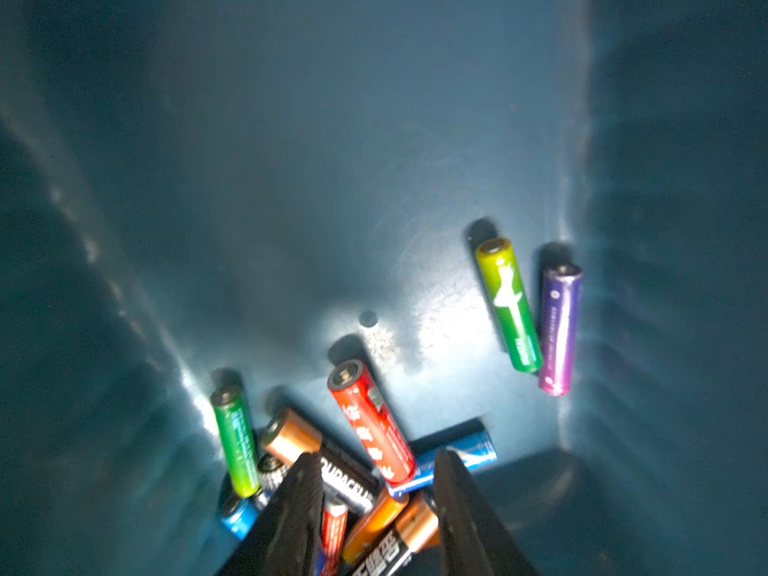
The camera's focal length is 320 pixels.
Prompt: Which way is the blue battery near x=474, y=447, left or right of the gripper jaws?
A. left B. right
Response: B

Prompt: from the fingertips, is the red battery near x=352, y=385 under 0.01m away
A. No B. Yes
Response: A

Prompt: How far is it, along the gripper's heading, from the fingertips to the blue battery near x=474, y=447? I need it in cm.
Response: 2.1cm.

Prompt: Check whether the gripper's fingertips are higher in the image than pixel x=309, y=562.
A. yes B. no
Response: A

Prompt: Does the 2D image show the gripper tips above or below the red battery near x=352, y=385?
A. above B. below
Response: B

